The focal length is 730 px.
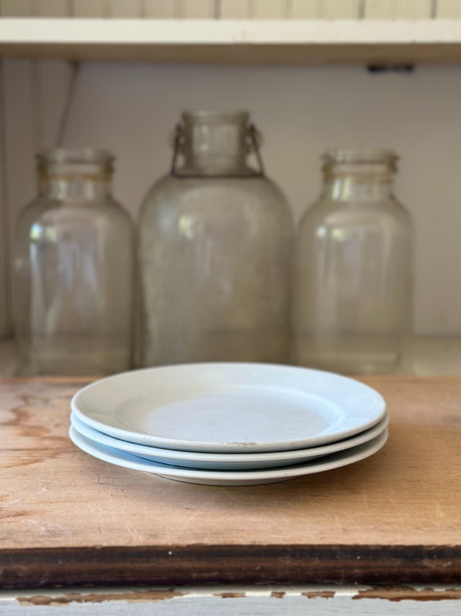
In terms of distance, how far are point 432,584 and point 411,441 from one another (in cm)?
22

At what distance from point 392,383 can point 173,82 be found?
2.17ft

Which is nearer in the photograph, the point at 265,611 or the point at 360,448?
the point at 265,611

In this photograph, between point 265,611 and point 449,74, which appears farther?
point 449,74

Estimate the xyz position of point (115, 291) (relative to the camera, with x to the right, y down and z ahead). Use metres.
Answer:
(-0.17, -0.03, 1.11)

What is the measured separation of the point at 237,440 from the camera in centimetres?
65

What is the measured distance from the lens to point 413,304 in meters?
1.21

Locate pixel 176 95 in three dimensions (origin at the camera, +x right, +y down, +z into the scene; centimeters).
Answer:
(-9, -37, 126)

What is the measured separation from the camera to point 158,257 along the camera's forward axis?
3.53ft

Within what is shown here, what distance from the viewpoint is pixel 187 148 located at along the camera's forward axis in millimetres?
1081

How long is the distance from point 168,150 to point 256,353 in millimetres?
425

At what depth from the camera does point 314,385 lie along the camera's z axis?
0.81 metres

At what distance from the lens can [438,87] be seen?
1271mm

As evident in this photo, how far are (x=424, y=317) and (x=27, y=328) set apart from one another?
2.32 feet

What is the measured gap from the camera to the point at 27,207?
42.9 inches

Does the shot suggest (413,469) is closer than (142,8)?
Yes

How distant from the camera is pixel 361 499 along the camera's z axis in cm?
59

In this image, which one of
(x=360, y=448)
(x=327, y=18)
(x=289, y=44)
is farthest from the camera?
(x=327, y=18)

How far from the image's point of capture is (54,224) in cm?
106

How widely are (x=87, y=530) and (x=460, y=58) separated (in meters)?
0.98

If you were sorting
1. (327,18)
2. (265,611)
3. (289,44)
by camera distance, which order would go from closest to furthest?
(265,611)
(289,44)
(327,18)

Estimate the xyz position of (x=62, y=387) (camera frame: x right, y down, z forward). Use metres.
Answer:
(-0.21, 0.10, 0.92)

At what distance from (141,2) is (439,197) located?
0.61 m
